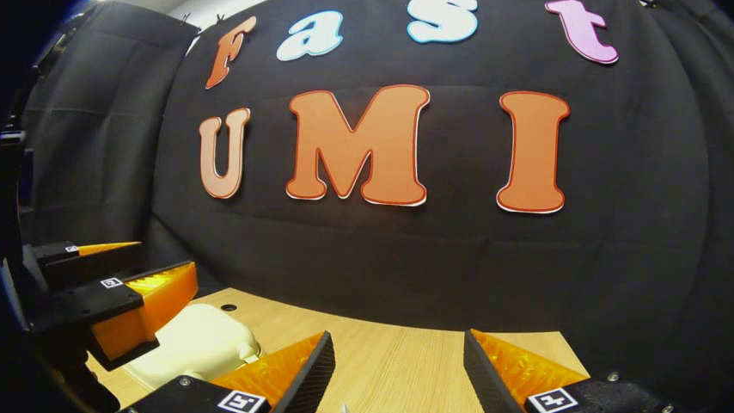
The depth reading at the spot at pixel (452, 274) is 59.1 centimeters.
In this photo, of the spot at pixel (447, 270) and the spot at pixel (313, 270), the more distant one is the spot at pixel (313, 270).
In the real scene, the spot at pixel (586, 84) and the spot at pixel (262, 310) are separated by 107.9 centimeters, point to point.
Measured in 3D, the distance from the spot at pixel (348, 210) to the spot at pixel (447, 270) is 27.7 centimeters.
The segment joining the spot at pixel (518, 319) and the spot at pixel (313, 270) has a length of 55.5 centimeters.
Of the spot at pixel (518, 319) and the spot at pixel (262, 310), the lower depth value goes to the spot at pixel (518, 319).
